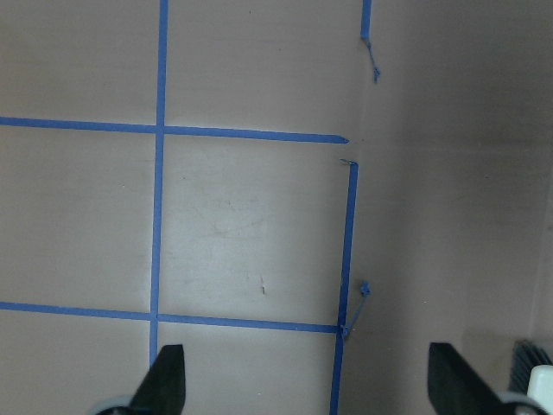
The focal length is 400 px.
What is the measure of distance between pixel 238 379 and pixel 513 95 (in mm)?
491

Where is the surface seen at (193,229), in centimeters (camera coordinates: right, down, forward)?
(-10.7, 2.6, 50.6)

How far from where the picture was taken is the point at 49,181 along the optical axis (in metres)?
0.51

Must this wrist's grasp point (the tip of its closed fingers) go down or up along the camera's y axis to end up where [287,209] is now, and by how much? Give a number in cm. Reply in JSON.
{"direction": "up", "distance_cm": 5.7}

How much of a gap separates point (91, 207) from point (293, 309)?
0.29 metres

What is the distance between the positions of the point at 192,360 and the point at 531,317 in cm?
43.7

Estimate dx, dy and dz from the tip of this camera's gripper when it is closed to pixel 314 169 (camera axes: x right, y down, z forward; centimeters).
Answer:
(3.1, -10.7, 33.3)

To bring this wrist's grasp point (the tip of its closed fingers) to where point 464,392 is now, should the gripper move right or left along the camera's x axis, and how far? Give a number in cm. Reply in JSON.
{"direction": "right", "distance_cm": 4.2}

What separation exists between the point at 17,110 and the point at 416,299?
1.809 ft

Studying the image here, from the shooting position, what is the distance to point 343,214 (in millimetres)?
498

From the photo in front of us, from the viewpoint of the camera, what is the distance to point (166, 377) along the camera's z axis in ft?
0.41

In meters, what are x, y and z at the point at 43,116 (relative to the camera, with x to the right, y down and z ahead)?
(-0.292, -0.115, 0.497)

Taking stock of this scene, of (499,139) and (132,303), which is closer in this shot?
(499,139)

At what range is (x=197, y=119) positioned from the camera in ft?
1.61

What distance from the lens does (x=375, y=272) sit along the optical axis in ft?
1.65

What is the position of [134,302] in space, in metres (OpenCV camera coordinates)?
(-0.186, 0.120, 0.518)

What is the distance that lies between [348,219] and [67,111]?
372mm

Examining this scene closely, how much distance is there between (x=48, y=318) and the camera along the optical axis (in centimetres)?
52.4

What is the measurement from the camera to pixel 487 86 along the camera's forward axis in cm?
47.6

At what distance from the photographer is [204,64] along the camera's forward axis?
48.4 cm

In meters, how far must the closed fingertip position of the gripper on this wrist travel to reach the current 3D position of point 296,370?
0.39

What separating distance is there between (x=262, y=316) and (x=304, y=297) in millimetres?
59

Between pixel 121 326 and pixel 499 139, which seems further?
pixel 121 326

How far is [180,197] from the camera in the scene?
502mm

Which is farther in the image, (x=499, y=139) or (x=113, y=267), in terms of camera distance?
(x=113, y=267)
